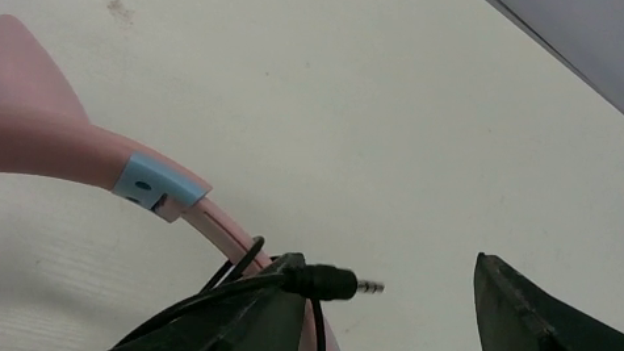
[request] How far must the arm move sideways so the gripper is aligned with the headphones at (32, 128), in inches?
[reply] 3.6 in to the left.
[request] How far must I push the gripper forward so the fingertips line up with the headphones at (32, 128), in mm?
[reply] 14 mm.
